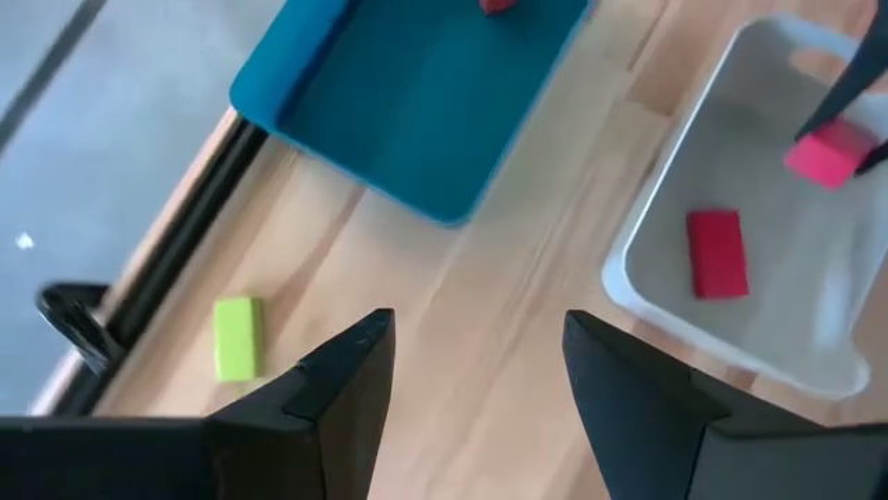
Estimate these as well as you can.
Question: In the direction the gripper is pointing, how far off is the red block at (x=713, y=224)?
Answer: 20.3 cm.

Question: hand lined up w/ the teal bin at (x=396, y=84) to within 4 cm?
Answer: Nope.

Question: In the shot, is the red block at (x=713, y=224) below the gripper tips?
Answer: Nope.

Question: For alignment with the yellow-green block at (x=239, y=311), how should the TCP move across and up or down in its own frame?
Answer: 16.3 cm left, 9.6 cm down.

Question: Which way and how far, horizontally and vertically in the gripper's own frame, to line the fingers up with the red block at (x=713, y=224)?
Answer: 17.4 cm right, 3.1 cm down.

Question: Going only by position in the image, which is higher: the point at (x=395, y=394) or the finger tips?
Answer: The finger tips.

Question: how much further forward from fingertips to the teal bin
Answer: 28.8 cm.

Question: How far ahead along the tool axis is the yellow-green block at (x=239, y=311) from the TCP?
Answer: 19.6 cm.

